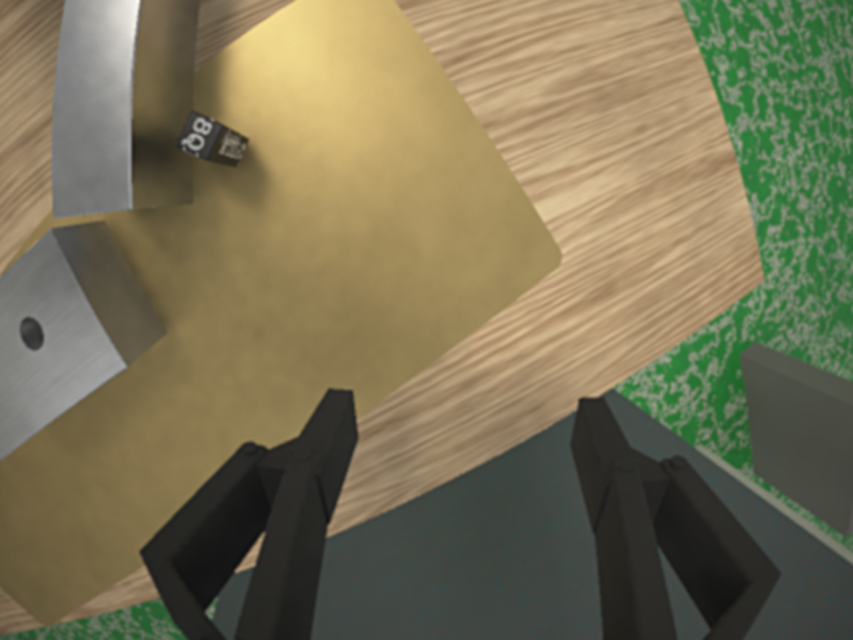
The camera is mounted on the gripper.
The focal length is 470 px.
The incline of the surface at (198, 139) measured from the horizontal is 0°.
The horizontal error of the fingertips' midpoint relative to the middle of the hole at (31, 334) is 7.6 inches.
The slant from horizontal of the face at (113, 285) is 90°.
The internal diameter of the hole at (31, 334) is 0.6 inches.
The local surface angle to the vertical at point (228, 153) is 0°.
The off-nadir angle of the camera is 18°.
